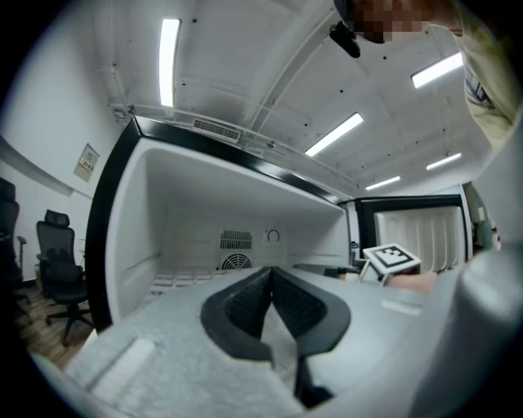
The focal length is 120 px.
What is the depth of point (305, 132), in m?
2.622
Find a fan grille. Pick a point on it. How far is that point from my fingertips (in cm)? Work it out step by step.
Where the fingertips would meet: at (272, 264), depth ≈ 11.0 cm
Fan grille: at (237, 261), depth ≈ 30.1 cm
Ahead = object depth - fingertip depth = 30.1 - 11.0 = 19.1 cm
Right of the fingertips ≈ -7.8 cm
Down from the fingertips ≈ 8.5 cm
Total distance = √(ahead² + right² + down²) = √(19.1² + (-7.8)² + 8.5²) = 22.3 cm
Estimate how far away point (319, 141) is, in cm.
204.8
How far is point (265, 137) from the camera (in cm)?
218.6
